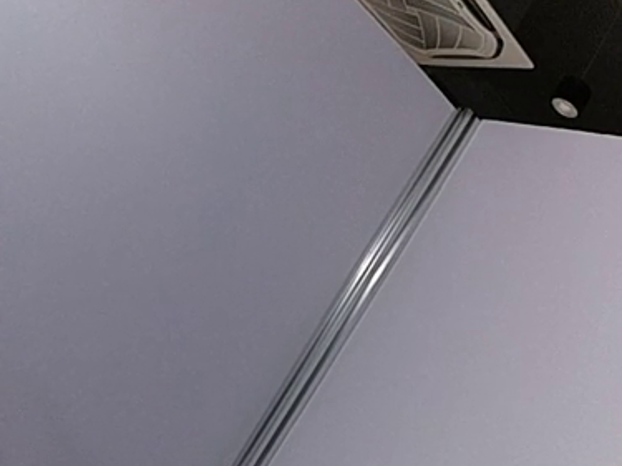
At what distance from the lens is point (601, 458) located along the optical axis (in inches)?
16.80

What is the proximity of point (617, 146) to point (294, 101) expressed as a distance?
0.388 meters

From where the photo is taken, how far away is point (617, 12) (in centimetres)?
265.0

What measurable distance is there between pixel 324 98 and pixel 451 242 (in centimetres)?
24.2

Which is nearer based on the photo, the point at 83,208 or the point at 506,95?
the point at 83,208

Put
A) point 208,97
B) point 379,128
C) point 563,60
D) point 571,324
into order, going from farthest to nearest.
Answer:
point 563,60 → point 379,128 → point 208,97 → point 571,324

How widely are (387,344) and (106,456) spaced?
382 millimetres

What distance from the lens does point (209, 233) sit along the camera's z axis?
65.5 cm

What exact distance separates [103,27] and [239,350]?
419 millimetres

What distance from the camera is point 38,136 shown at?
1.762 ft

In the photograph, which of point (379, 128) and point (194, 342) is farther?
point (379, 128)

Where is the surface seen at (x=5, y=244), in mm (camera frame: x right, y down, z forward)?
(-322, 7, 539)

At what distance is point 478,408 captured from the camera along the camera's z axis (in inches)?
21.54

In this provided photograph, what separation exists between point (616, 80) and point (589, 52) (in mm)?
258

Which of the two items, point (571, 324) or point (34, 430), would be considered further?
point (34, 430)

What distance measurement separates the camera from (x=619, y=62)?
2.968m

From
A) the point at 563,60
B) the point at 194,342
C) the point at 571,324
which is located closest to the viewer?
the point at 571,324

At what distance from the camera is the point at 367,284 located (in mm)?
755

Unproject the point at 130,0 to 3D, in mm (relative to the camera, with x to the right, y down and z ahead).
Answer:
(-196, -248, 553)

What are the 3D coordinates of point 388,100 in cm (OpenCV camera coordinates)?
(10.2, -17.8, 73.9)

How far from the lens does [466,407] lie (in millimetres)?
558

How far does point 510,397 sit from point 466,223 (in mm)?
246

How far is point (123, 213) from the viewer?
599 millimetres
